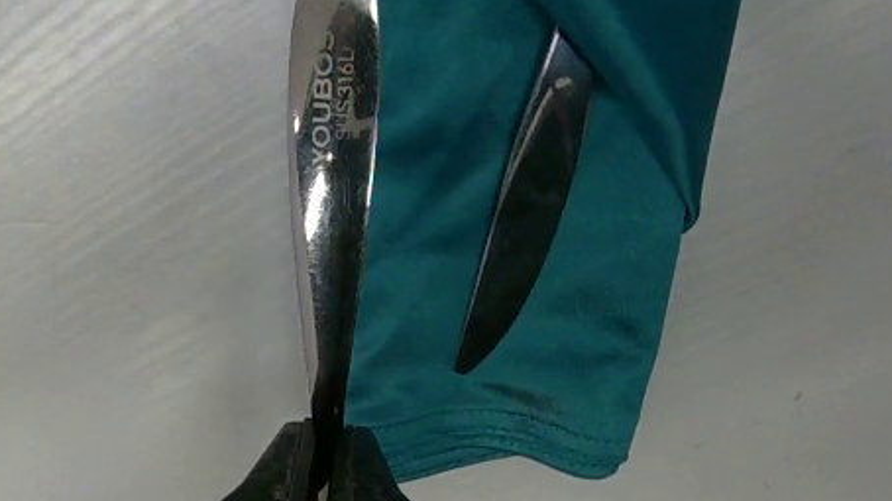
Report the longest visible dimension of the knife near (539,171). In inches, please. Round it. 3 in end to end.
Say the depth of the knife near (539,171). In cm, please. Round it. 18 cm or so.
